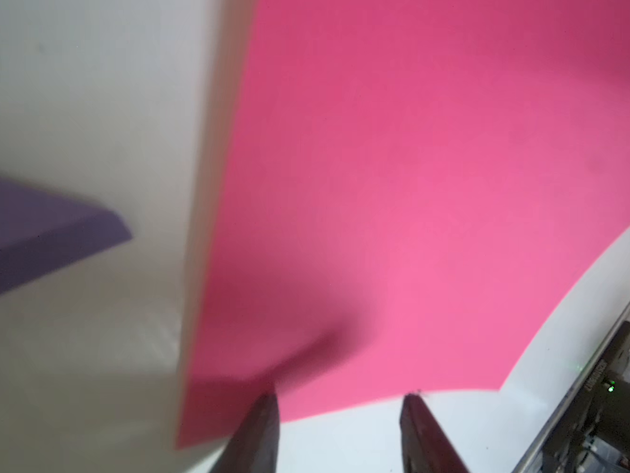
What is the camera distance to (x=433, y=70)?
3.02 inches

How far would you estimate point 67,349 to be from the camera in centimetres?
7.2

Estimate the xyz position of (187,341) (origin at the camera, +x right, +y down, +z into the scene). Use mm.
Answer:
(-32, 25, 85)

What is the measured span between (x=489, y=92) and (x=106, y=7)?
0.295 feet

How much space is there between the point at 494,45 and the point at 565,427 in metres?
0.35

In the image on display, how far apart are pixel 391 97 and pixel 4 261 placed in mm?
85

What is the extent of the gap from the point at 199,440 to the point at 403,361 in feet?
0.26

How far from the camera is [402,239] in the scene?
100 mm

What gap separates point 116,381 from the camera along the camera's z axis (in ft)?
0.26

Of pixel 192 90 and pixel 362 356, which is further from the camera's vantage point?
pixel 362 356

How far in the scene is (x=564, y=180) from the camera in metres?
0.12

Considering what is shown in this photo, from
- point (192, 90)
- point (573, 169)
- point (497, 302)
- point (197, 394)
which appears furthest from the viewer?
point (497, 302)

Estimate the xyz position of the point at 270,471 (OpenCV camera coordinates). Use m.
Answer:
(-0.012, 0.060, 0.089)

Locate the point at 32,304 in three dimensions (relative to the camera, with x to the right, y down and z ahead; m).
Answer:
(-0.055, 0.012, 0.067)

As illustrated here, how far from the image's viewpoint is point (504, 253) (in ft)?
0.42

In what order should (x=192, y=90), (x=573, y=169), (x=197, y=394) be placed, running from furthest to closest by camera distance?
(x=573, y=169)
(x=197, y=394)
(x=192, y=90)

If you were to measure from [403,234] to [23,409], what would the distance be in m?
0.10

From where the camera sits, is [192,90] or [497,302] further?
[497,302]

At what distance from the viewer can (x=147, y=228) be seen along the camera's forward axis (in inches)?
2.87

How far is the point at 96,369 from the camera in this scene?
0.08 meters

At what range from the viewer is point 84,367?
0.07 m

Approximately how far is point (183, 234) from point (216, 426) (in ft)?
0.18

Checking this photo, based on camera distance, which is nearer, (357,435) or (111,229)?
(111,229)
